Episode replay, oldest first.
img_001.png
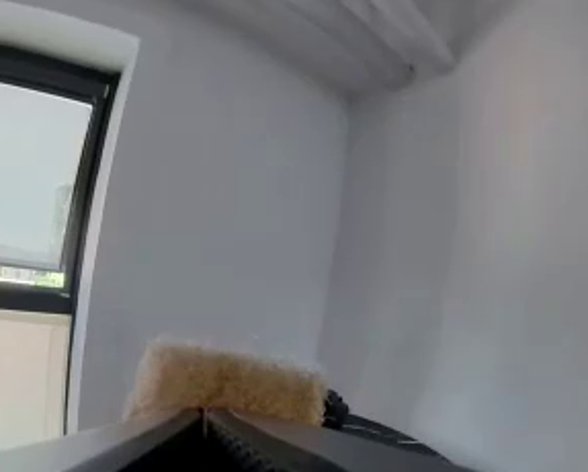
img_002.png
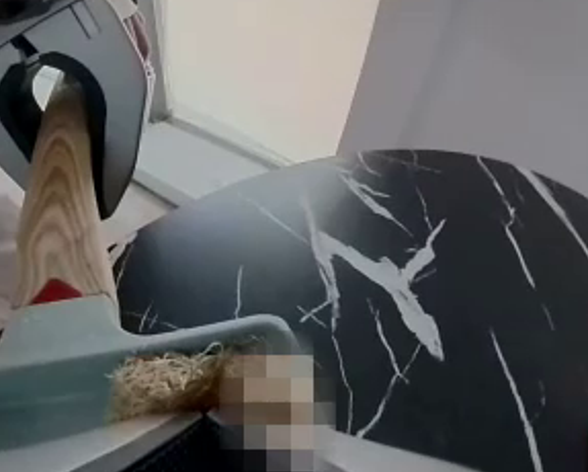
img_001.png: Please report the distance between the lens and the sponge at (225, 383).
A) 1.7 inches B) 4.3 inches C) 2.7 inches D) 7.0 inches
B
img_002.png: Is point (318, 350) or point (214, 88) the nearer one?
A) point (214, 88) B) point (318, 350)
B
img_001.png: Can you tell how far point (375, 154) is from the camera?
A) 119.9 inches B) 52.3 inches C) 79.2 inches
B
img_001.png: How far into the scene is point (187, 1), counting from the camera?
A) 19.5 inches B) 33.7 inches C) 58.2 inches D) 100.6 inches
B
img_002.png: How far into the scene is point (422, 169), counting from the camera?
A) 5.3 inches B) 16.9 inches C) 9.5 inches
C
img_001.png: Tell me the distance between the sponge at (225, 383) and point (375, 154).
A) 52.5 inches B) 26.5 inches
A
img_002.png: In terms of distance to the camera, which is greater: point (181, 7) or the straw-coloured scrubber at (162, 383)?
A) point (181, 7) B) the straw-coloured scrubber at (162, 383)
A
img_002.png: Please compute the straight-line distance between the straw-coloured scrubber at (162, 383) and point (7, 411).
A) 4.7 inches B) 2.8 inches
B
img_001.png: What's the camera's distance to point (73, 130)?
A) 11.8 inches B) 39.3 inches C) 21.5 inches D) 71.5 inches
B
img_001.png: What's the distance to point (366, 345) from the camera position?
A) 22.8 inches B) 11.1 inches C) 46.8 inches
C
